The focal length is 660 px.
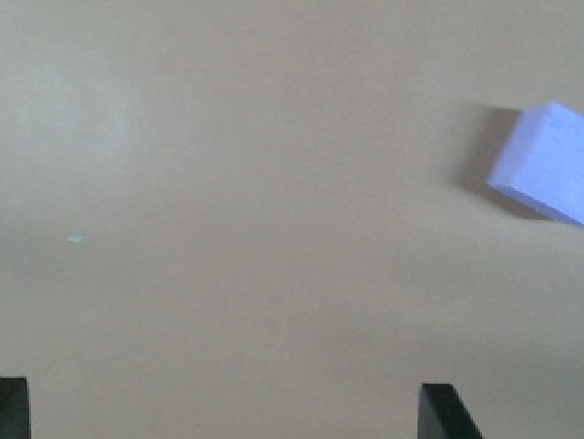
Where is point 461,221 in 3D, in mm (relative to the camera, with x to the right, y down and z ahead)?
(124, 1, 491)

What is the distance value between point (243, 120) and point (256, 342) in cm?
16.5

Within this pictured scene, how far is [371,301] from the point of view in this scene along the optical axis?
0.496 meters

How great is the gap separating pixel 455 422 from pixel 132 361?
401mm

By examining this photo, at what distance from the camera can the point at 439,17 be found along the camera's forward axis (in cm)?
48.2

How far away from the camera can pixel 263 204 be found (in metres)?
0.492

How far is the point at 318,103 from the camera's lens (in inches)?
19.18

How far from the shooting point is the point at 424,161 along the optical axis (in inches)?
19.25

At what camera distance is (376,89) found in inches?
19.14

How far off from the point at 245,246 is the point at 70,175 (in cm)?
14.2

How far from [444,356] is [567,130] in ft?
0.601

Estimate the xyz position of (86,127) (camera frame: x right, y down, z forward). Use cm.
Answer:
(-15.6, -7.0, 49.0)

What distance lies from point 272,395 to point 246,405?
2.1cm

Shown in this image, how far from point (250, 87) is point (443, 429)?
0.384m

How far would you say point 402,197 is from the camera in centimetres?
49.1

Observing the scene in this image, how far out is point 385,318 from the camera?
49.6cm

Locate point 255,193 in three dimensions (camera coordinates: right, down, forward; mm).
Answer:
(-28, -19, 492)

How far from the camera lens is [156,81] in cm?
48.8
